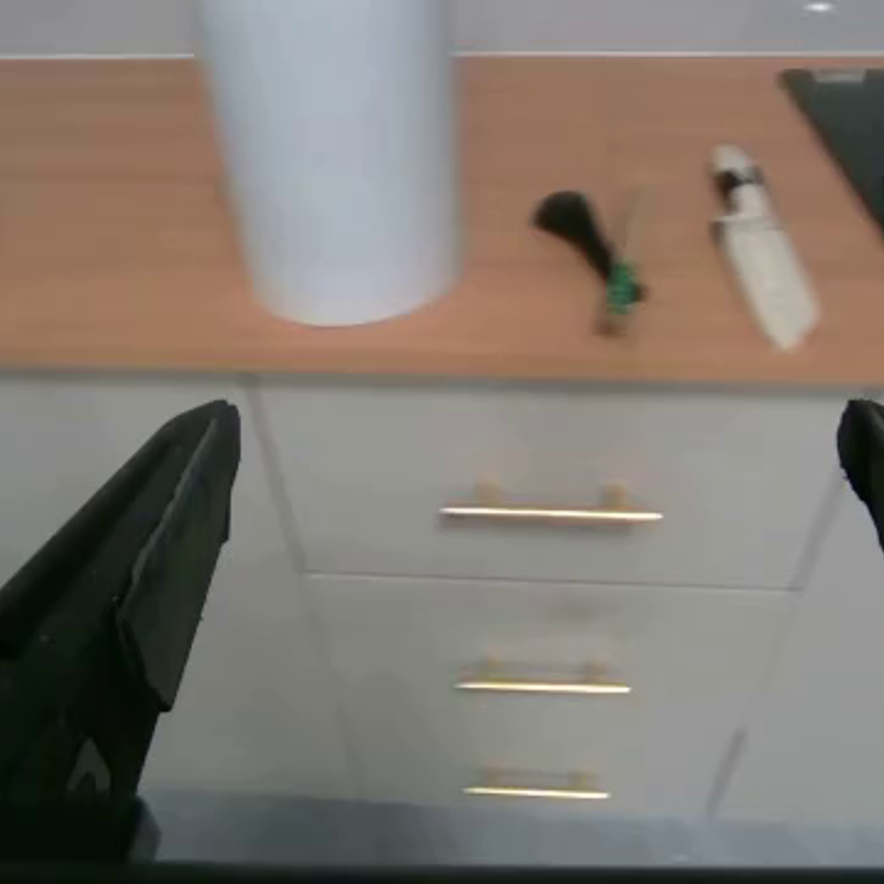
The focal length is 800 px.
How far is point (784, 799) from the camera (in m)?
0.787
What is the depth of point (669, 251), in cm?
51.8
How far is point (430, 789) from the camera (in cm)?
82.1
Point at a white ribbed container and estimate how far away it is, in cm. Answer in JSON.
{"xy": [327, 69], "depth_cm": 37.1}
